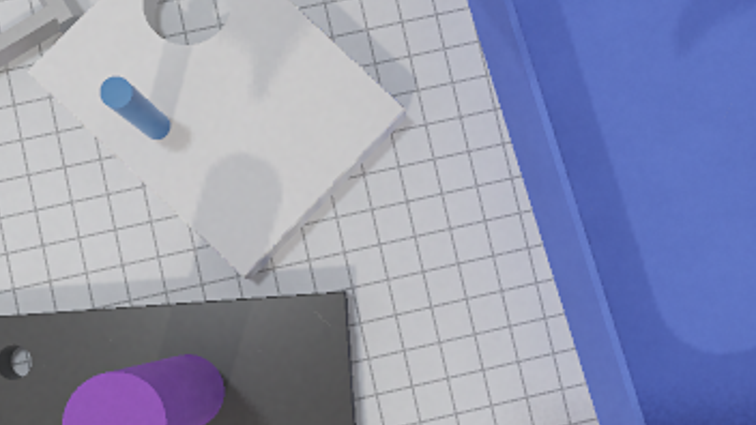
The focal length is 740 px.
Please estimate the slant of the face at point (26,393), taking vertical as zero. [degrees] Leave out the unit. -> 90
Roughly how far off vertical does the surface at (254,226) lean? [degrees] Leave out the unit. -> 90
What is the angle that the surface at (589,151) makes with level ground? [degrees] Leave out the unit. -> 0
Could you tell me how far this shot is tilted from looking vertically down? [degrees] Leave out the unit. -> 8
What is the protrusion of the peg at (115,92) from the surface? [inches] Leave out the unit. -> 1.2
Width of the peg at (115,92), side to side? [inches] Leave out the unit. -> 0.3
